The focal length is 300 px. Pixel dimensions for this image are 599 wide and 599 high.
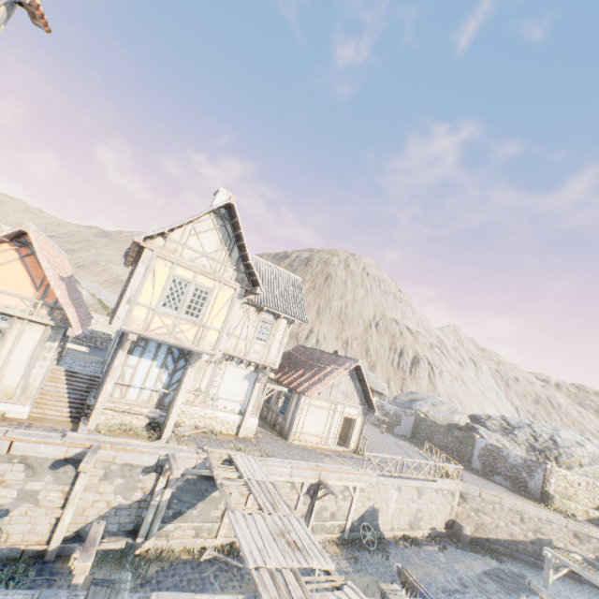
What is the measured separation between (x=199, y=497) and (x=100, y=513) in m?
3.35

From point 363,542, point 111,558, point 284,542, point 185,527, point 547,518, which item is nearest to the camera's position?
point 284,542

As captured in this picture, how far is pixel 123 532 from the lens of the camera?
10.6 meters

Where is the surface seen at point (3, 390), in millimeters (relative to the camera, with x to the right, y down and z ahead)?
(-10231, 3152, 10344)

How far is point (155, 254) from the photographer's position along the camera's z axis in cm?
1101

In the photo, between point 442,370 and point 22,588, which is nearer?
point 22,588

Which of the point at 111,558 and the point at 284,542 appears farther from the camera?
the point at 111,558

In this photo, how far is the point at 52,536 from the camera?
9539 mm

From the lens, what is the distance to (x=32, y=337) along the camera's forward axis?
35.2 feet

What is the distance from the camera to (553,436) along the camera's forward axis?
33188 mm

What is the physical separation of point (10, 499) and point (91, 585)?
10.7 metres

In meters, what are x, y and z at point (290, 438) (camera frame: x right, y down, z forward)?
(-0.54, 8.46, 18.23)

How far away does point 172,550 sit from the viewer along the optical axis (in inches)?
442

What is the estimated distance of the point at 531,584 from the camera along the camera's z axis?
1141cm

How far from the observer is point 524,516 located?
21.0 meters

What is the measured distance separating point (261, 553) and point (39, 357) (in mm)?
10063

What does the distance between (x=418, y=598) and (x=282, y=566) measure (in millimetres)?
3873

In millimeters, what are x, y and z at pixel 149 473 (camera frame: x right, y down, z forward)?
(-5505, 6363, 10977)

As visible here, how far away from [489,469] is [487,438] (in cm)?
383

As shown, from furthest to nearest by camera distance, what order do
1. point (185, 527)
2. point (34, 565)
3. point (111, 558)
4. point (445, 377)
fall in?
point (445, 377) > point (185, 527) > point (111, 558) > point (34, 565)

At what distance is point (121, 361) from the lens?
11.4 meters

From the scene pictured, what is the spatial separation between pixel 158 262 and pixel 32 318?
469 centimetres

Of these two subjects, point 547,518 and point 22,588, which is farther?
point 547,518
